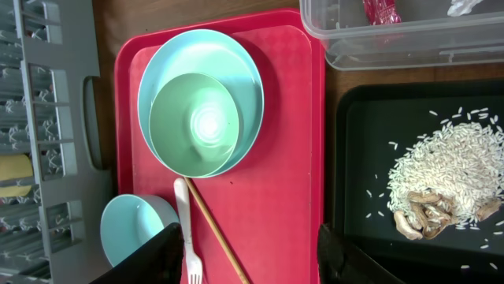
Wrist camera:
**Question:** What is the current distance between the fingertips and the black tray @ <362, 158>? Round it.
**Answer:** 22 centimeters

**Question:** would 8 centimeters of forward travel leave the gripper short of the red tray @ <291, 158>
**Answer:** yes

**Question:** What left-right shift would put the TCP in line with the red tray @ <291, 158>? Round it.
**Answer:** right: 5 centimeters

